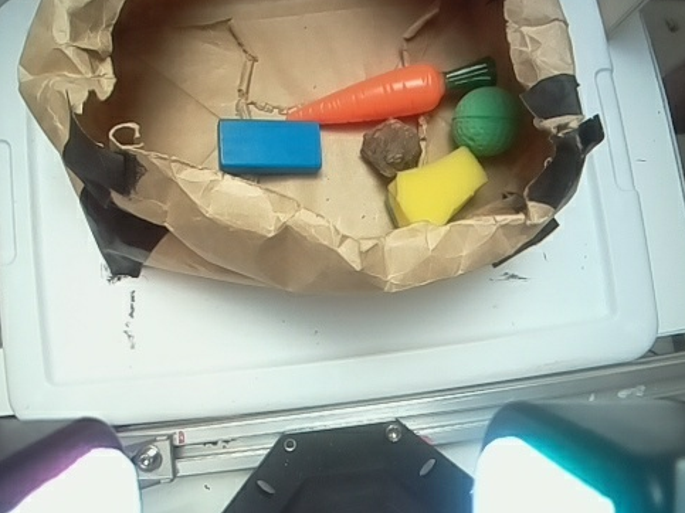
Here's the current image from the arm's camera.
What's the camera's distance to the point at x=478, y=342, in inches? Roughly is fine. Close to 12 inches.
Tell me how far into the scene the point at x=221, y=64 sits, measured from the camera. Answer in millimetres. Close to 309 millimetres.
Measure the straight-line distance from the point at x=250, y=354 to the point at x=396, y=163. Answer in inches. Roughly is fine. They're about 6 inches apart.
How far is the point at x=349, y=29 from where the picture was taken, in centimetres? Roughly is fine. About 32 centimetres.
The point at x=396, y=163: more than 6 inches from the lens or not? yes
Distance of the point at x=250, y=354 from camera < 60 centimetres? yes
